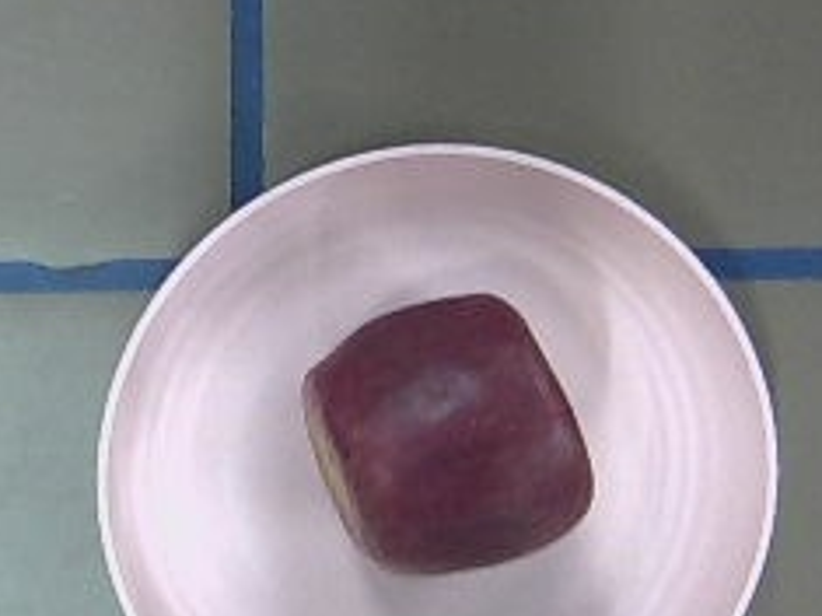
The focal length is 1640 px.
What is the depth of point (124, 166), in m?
0.485
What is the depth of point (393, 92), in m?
0.484
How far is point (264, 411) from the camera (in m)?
0.490
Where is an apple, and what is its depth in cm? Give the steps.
Pixel: (449, 442)
Edges: (404, 310), (489, 566)
Span in pixels = sqrt((489 - 404)^2 + (566 - 310)^2) = 270 px
Actual span: about 7.1 cm
Depth = focal length * actual span / span in pixels = 1640 * 7.1 / 270 = 43.1 cm
